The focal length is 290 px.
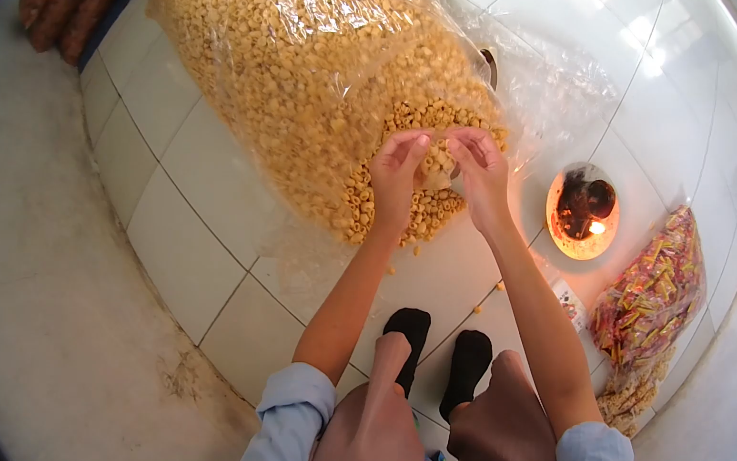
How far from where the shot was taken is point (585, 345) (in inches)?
19.70

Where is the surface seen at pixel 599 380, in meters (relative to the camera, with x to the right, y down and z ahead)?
(0.584, 0.395, 0.500)

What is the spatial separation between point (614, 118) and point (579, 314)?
0.469m

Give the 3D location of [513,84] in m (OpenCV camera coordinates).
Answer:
(0.265, -0.272, 0.445)

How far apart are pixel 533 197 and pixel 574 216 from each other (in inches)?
4.17

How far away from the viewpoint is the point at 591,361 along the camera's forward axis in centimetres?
50.6

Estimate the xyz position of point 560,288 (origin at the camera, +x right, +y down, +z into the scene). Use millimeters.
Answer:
(389, 121, 493)

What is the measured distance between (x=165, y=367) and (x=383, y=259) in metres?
0.589

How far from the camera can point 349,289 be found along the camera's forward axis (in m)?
0.326

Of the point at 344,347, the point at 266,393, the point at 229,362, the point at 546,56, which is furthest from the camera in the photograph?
the point at 229,362

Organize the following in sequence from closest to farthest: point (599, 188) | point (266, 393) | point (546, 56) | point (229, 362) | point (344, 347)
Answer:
point (266, 393) → point (344, 347) → point (599, 188) → point (546, 56) → point (229, 362)

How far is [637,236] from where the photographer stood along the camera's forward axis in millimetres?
488

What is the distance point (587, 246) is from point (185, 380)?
945 mm

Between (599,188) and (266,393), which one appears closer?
(266,393)

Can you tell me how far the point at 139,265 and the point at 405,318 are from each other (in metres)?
0.716

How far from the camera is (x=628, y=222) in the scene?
1.618ft

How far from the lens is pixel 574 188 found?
0.488m

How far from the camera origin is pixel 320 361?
298mm

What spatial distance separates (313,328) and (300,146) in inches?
11.02

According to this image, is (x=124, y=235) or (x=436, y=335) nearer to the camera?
(x=436, y=335)

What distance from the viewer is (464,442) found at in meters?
0.298

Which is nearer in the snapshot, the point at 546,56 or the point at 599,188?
the point at 599,188

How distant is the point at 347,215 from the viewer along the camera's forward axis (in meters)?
0.477
